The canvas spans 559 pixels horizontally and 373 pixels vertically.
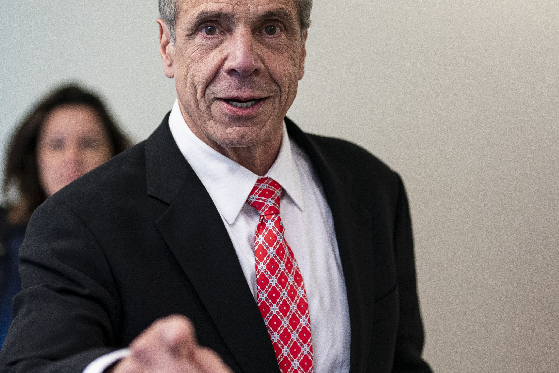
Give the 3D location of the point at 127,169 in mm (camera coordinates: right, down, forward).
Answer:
(-244, -28, 1600)

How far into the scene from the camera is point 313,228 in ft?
5.65

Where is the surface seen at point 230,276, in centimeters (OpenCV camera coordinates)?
(-7, 14, 153)

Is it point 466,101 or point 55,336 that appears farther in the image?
point 466,101

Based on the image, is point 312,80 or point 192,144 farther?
point 312,80

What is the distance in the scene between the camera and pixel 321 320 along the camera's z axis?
1639 mm

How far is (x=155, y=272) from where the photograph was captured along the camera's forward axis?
4.94 feet

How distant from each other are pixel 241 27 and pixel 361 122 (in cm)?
121

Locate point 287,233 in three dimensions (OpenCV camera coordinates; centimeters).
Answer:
(1, 8, 168)

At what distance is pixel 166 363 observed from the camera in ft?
3.43

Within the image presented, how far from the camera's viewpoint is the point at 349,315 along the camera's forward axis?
5.44ft

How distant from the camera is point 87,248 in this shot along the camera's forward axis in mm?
1462

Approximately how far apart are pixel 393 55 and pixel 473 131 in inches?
12.8

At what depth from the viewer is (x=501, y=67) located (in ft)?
8.21

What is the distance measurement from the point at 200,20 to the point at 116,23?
7.44 ft

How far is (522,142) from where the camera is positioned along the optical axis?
8.11 feet

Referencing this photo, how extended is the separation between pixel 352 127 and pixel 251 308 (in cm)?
128

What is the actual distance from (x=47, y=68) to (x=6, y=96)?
1.06 feet

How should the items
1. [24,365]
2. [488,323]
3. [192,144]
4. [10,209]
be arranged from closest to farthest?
[24,365]
[192,144]
[488,323]
[10,209]

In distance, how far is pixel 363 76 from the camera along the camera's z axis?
8.96 ft

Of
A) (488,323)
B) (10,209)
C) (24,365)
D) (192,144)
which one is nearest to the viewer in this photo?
(24,365)

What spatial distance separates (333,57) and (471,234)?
2.07ft

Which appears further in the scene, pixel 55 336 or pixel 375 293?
pixel 375 293
